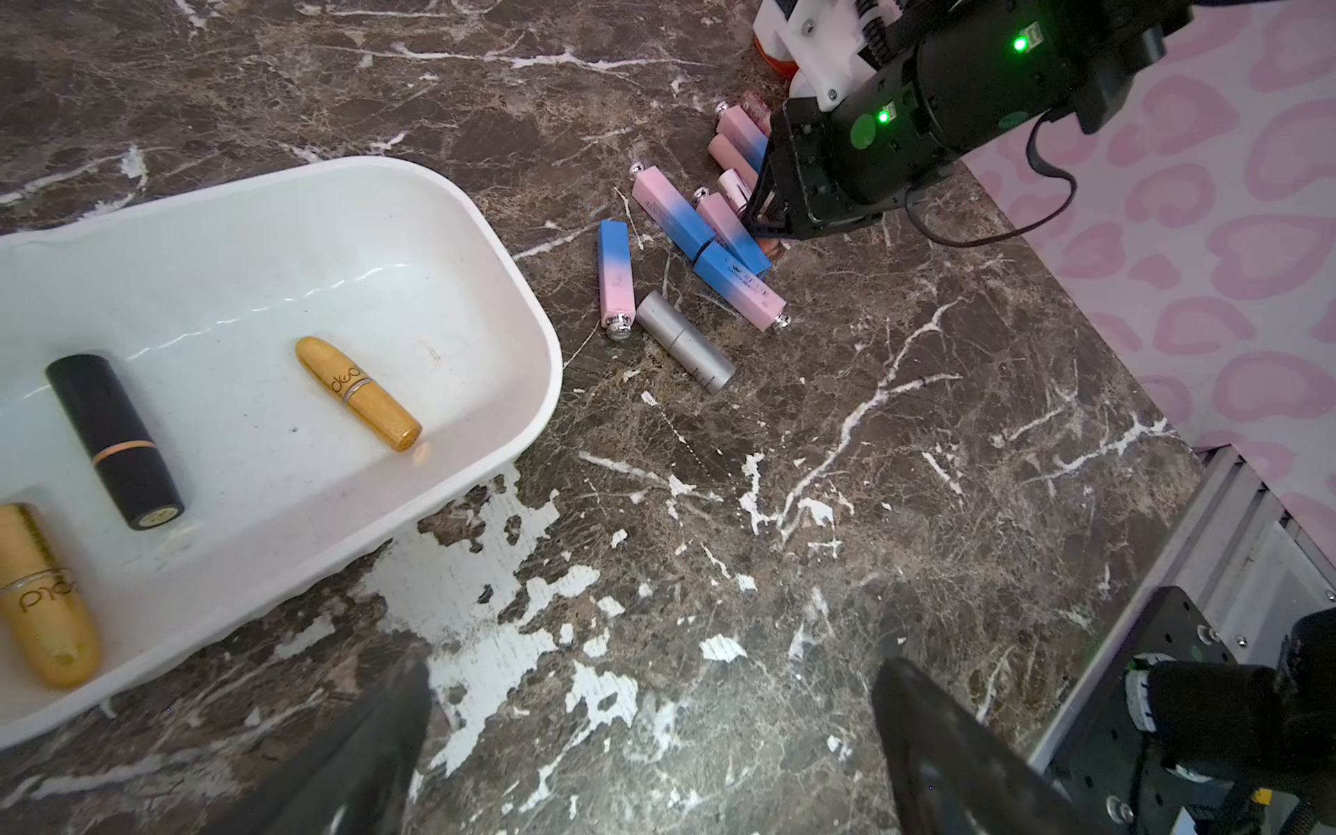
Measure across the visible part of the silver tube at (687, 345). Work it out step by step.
Physical size ≈ 7.5 cm
Endpoints: (641, 300), (726, 383)
Apparent size = √((726 − 641)² + (383 − 300)²) = 119 px
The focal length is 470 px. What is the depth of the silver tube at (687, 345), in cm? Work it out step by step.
Depth = focal length × physical size ÷ apparent size = 470 × 7.5 ÷ 119 = 29.6 cm
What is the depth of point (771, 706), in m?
0.259
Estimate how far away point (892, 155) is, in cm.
24.0
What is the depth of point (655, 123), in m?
0.398
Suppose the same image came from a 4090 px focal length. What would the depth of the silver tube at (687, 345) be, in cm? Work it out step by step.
Depth = focal length × physical size ÷ apparent size = 4090 × 7.5 ÷ 119 = 257.8 cm
